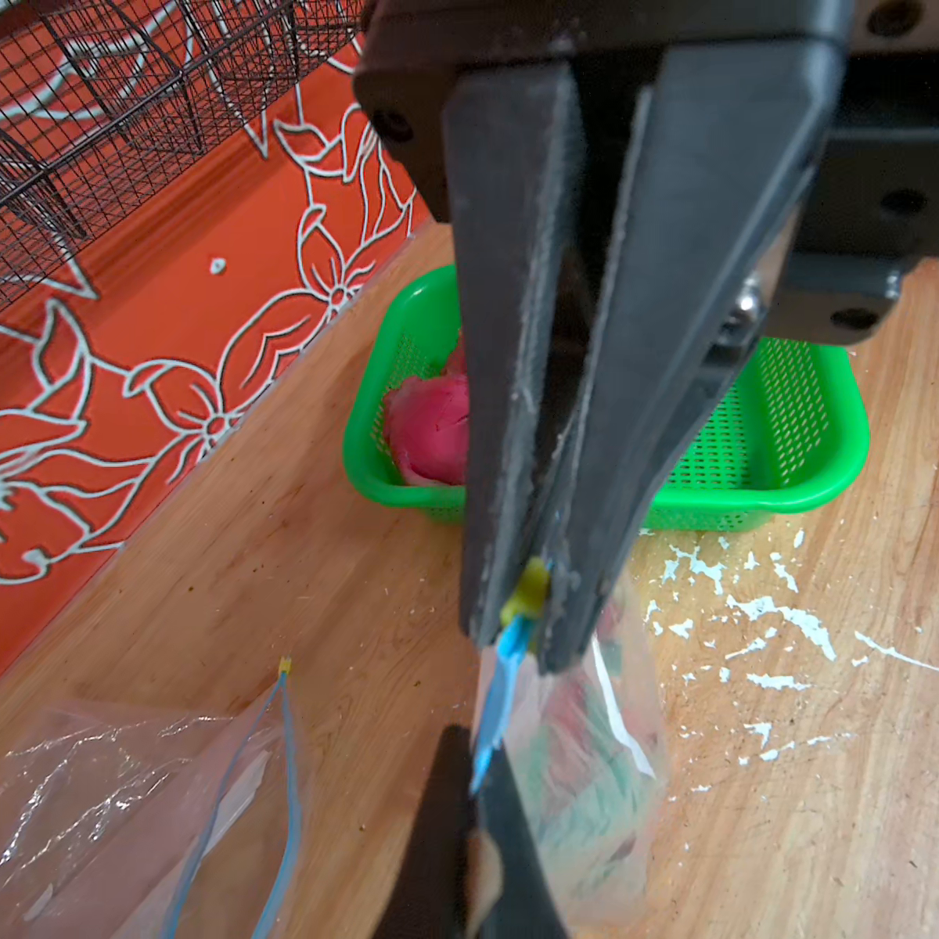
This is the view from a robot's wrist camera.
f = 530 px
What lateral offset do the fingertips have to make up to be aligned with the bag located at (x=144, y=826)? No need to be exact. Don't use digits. left two hundred forty-three millimetres
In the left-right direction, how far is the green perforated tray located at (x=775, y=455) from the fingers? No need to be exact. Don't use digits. right two hundred fifty millimetres
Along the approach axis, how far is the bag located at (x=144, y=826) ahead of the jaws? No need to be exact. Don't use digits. one hundred seventy-four millimetres
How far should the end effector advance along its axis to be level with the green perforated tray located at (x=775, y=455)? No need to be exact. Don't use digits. three hundred fourteen millimetres
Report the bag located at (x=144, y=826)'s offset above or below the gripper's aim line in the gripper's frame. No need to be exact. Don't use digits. down three hundred twenty-nine millimetres
